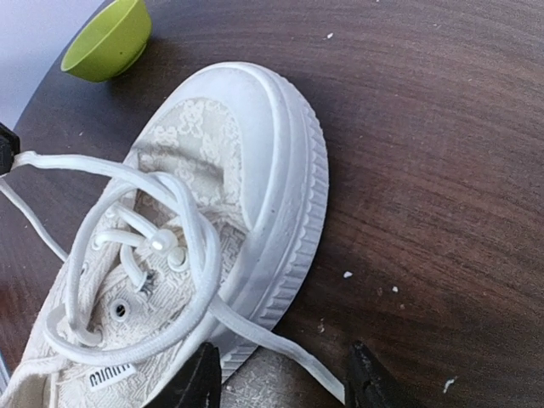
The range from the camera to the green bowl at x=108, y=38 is 19.6 cm.
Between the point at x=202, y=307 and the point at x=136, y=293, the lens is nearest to the point at x=202, y=307.
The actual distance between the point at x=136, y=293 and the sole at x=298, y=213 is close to 6.9 cm.
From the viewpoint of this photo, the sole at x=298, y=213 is 10.5 cm away.
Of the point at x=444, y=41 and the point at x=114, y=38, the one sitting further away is the point at x=114, y=38.
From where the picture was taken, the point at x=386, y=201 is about 12.3 cm away.
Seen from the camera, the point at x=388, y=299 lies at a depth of 10.9 cm.
